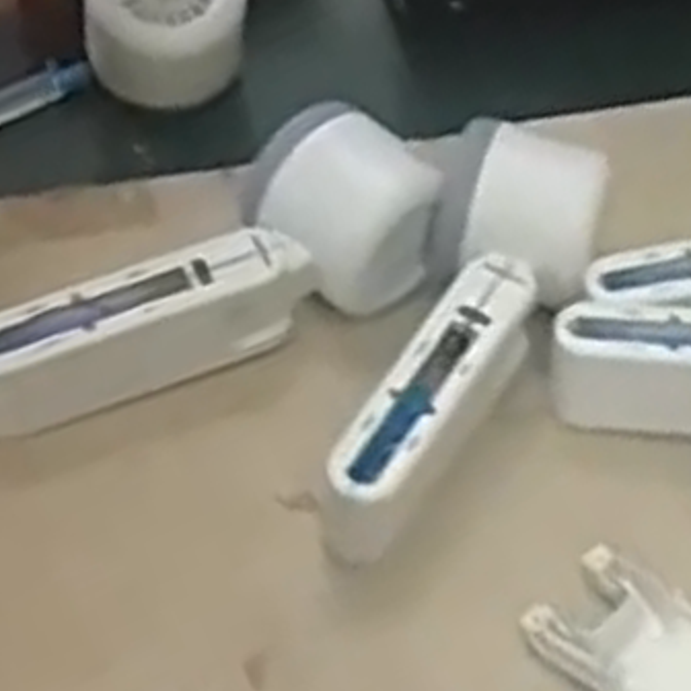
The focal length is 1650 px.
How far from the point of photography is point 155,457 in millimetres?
537

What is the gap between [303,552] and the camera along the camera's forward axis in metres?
0.513

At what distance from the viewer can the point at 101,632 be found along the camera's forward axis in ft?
1.658

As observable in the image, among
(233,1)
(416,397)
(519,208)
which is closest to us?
(416,397)

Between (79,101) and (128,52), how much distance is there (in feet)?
0.179

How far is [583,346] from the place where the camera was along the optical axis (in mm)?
523

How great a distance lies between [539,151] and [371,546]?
148 mm

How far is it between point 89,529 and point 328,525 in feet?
0.241

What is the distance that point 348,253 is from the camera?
55.5cm

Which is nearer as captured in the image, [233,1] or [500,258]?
[500,258]

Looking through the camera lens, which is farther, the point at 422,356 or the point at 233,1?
the point at 233,1

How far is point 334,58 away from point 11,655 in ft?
1.039

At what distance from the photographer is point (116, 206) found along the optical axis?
0.609 meters

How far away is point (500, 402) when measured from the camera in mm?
549

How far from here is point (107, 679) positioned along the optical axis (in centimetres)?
49.7

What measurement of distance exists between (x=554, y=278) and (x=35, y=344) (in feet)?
0.548

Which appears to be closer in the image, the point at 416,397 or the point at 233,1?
the point at 416,397

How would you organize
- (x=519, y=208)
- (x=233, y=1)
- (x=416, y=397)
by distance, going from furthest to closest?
(x=233, y=1)
(x=519, y=208)
(x=416, y=397)

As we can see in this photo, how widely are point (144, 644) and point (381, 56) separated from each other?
13.14 inches

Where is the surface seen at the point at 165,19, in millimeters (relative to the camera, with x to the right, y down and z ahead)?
(-65, -119, 602)

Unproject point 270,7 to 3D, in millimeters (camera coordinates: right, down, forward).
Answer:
(-31, -141, 686)

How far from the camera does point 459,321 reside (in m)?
0.518

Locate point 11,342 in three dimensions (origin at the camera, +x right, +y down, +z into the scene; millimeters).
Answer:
(-101, -2, 519)
